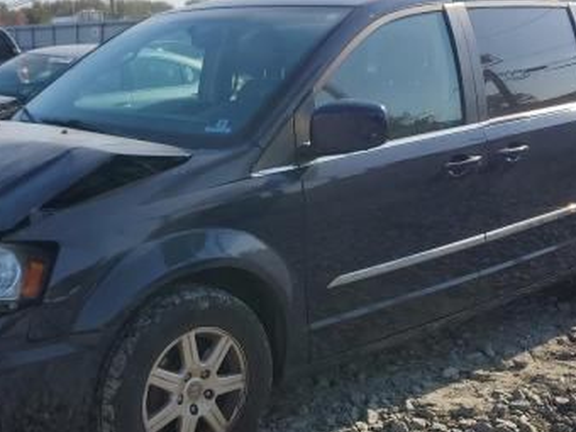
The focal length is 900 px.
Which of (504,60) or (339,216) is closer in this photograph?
(339,216)

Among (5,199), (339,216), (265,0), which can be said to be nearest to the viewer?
(5,199)

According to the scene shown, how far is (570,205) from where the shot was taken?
500 cm

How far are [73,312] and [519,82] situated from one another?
2742 millimetres

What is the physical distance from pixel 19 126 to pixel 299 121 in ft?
4.22

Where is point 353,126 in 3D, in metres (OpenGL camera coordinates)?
(0.25, 0.34, -3.46)

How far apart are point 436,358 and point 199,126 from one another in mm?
1910

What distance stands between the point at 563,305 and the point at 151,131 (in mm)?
3099

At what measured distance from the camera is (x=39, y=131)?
3.77 m

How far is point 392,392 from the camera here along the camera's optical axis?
14.0ft

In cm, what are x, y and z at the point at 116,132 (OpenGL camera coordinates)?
(-72, 35, -375)

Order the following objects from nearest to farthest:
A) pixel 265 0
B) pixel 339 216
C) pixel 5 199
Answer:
pixel 5 199, pixel 339 216, pixel 265 0

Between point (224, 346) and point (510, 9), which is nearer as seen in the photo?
point (224, 346)

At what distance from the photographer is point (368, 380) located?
4.40 meters

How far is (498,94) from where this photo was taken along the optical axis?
14.8 ft

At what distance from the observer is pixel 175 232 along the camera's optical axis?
317 centimetres

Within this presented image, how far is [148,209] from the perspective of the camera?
3.12 m

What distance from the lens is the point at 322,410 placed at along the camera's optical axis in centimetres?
405

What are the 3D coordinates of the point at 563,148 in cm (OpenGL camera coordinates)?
(144, 35, -485)

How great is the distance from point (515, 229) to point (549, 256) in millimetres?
444

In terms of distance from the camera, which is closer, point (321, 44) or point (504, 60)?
point (321, 44)

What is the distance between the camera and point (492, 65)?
4500mm

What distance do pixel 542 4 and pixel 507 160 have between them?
3.50 ft
